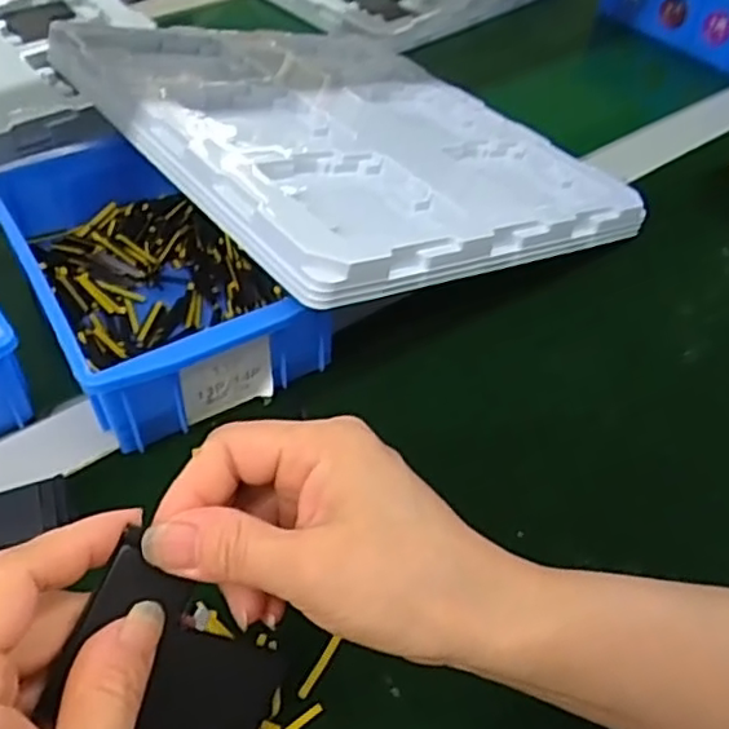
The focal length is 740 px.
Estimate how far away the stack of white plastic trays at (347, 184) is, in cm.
50.6
